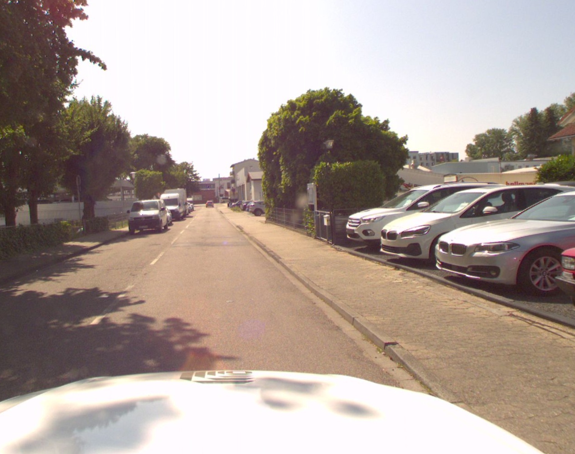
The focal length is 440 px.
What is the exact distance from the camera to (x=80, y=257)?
1396cm

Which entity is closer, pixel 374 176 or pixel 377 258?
pixel 377 258

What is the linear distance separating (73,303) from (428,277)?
6.07 meters

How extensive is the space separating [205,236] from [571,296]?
54.3 feet

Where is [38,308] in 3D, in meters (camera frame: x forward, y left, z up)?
(6.55, 4.00, -1.30)

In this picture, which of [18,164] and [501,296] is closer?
[501,296]

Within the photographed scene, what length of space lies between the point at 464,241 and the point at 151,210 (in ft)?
66.6

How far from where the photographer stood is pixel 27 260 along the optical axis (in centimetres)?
1264

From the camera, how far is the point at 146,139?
60355 mm

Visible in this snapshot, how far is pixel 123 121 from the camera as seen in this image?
86.6ft

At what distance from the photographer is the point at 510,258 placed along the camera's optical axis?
6845 mm

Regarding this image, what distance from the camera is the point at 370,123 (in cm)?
1886

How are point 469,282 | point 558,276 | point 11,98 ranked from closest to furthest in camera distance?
point 558,276
point 469,282
point 11,98

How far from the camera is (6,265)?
11.6 metres

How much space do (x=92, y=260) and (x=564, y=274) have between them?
463 inches

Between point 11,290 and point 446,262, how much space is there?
8.22m

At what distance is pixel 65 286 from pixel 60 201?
6534 cm

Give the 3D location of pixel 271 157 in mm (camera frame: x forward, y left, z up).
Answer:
(25118, 1090, 3942)

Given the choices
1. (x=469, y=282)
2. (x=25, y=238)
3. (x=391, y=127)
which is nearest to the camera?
(x=469, y=282)

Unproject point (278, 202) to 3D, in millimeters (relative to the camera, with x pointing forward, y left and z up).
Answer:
(27088, 789, 1525)

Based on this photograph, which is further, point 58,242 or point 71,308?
point 58,242

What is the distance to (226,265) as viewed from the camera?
36.7 ft

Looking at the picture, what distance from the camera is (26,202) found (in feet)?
50.9
